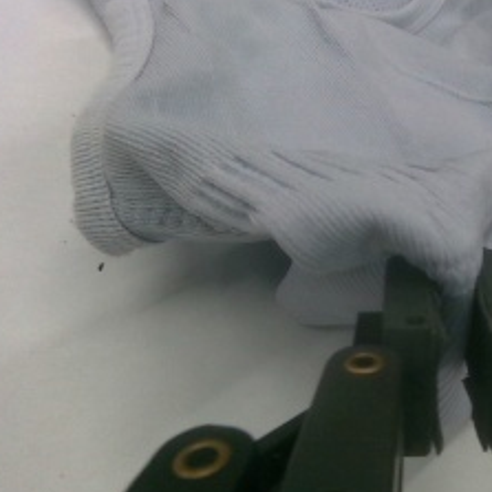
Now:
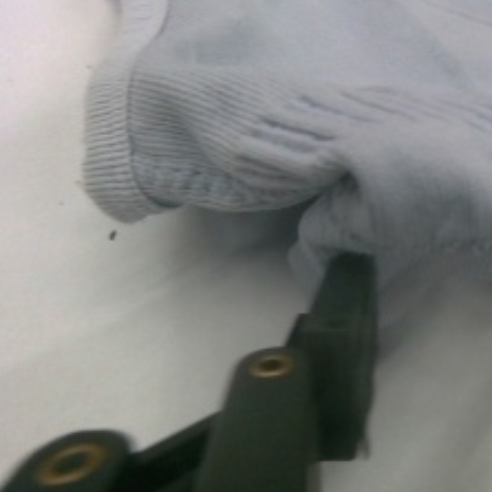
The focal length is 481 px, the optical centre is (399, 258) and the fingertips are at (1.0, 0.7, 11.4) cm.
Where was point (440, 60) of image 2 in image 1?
[391, 130]
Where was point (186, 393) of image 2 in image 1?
[167, 398]
